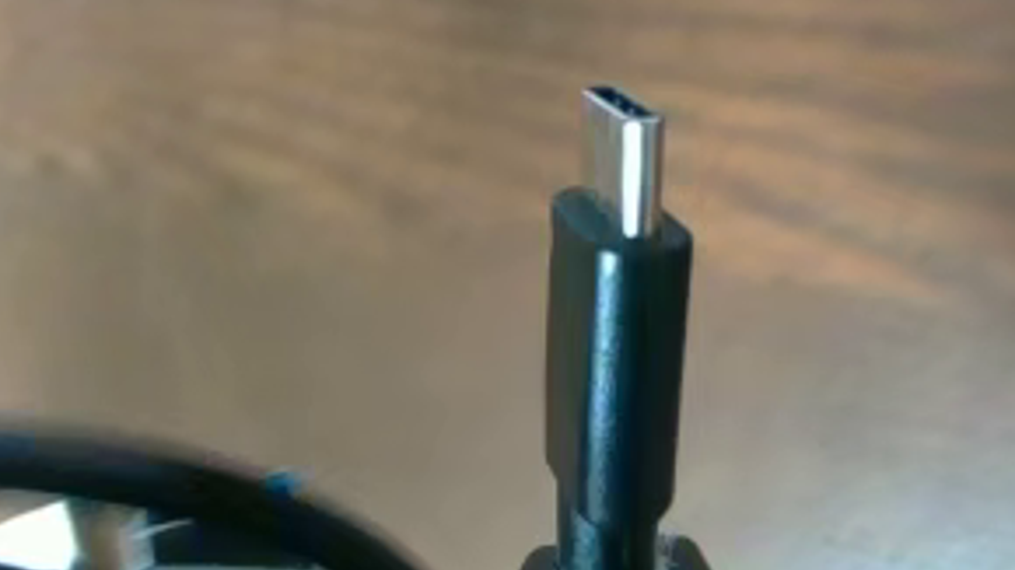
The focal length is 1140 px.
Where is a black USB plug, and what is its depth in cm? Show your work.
Location: (621, 250)
Edges: (546, 365), (679, 375)
Span in the image = √((679 − 546)² + (375 − 365)²) = 133 px
Physical span ≈ 1.1 cm
Depth = focal length × physical span / span in the image = 1140 × 1.1 / 133 = 9.4 cm
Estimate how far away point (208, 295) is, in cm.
40.6
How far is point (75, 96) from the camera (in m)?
0.477
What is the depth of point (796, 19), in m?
0.274
